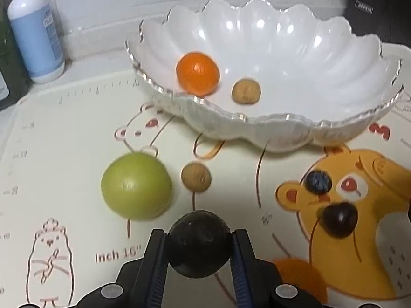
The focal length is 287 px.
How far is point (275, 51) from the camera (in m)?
0.354
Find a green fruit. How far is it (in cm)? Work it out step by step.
Position in the image: (137, 192)
Opposite edges: (121, 156), (153, 219)
Size in the image = √((153 − 121)² + (219 − 156)²) = 71 px
Physical size ≈ 4.8 cm
Distance = focal length × physical size / size in the image = 287 × 4.8 / 71 = 19.4 cm
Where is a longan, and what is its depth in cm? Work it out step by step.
Position in the image: (246, 91)
Opposite edges: (231, 92), (260, 92)
Size in the image = 260 − 231 = 29 px
Physical size ≈ 2.8 cm
Distance = focal length × physical size / size in the image = 287 × 2.8 / 29 = 27.7 cm
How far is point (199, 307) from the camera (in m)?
0.160
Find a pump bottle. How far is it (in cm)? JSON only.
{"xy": [35, 31], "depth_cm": 30.2}
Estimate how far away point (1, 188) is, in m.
0.231
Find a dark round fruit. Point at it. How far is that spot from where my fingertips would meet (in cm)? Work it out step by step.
Where the fingertips would meet: at (197, 239), depth ≈ 13.1 cm
Dark round fruit: at (200, 250), depth ≈ 10.9 cm
Forward = object depth − fingertip depth = 10.9 − 13.1 = -2.2 cm
Right of the fingertips ≈ 0.1 cm
Down from the fingertips ≈ -0.1 cm
Total distance = √(forward² + right² + down²) = √((-2.2)² + 0.1² + (-0.1)²) = 2.2 cm
